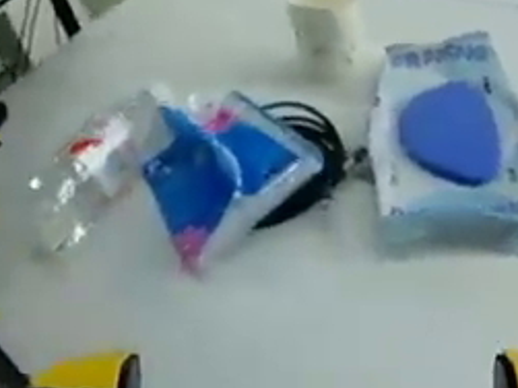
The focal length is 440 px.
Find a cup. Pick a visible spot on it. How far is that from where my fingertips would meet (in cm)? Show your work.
Where the fingertips would meet: at (345, 338), depth ≈ 12.8 cm
Cup: at (320, 1), depth ≈ 37.7 cm
Forward = object depth - fingertip depth = 37.7 - 12.8 = 24.9 cm
Right of the fingertips ≈ 0.0 cm
Down from the fingertips ≈ -20.0 cm
Straight-line distance = sqrt(forward^2 + right^2 + down^2) = sqrt(24.9^2 + 0.0^2 + (-20.0)^2) = 31.9 cm
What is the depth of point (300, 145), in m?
0.291
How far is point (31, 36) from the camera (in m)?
1.707
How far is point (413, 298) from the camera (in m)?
0.238
